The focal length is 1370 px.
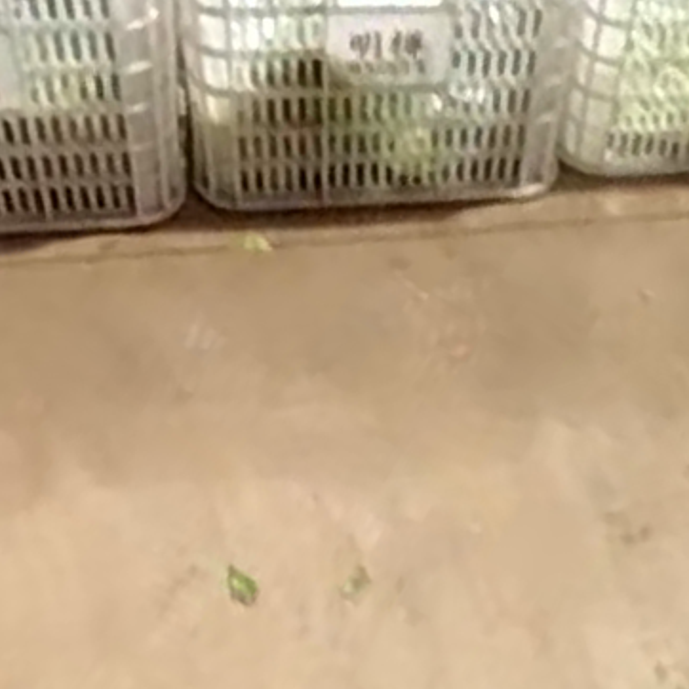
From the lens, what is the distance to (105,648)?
1119mm

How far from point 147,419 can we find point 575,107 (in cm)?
53.7

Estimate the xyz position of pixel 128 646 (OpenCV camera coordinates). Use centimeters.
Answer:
(-16.9, 23.5, 112.1)

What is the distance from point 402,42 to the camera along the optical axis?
1.263 meters

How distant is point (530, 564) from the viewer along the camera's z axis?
117.6cm

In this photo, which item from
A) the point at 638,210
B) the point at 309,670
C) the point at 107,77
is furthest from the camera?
the point at 638,210

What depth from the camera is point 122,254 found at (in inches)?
54.46

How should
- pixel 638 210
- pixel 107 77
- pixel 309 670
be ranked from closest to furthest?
pixel 309 670 < pixel 107 77 < pixel 638 210

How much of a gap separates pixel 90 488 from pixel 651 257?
0.584 metres

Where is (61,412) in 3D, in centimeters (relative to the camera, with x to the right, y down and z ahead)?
(-25.9, 6.0, 128.8)

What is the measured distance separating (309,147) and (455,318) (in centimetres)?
22.7

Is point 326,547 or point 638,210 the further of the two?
point 638,210

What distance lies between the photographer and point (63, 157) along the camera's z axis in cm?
132.4

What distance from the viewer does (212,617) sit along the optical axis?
1.144m

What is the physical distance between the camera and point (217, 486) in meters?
1.239

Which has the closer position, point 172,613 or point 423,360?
point 172,613

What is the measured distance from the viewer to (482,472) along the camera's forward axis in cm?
122.9

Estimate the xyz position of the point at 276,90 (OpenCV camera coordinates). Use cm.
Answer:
(-6.5, -24.3, 130.0)

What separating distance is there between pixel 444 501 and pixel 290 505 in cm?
13.4

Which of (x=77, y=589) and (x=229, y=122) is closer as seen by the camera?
(x=77, y=589)

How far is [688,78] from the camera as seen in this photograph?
54.74 inches

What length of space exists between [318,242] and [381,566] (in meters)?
0.367

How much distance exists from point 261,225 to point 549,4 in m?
0.372
